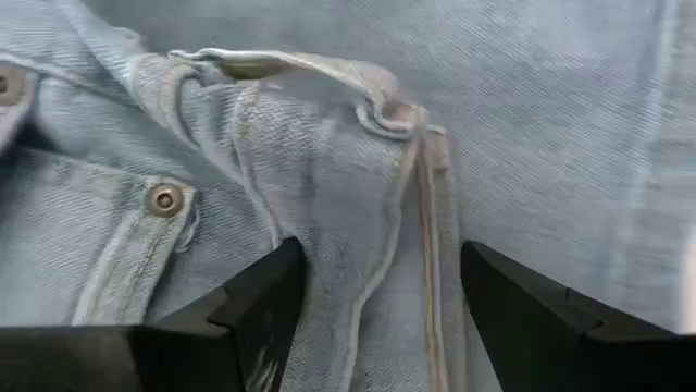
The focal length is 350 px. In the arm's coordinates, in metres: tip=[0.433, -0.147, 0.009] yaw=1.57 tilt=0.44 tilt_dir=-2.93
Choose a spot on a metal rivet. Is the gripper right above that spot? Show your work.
Metal rivet: pixel (164, 200)
Going straight down, the gripper lands at: (385, 256)
Offset right in the picture ~ -0.069 m
Offset up in the picture ~ 0.017 m
Picture right, in the arm's axes = (cos(yaw), sin(yaw)) = (cos(1.57), sin(1.57)) = (0.001, 1.000)
Picture up, in the arm's axes = (-sin(yaw), cos(yaw)) = (-1.000, 0.001)
Move = offset right * picture right + offset up * picture up = -0.069 * (0.001, 1.000) + 0.017 * (-1.000, 0.001) = (-0.017, -0.069) m
New position = tip + move = (0.433, -0.147) + (-0.017, -0.069) = (0.416, -0.216) m
Distance to move = sqrt((-0.017)**2 + (-0.069)**2) = 0.071 m
Lined up (within 0.02 m)? 0.071 >= 0.02, so no
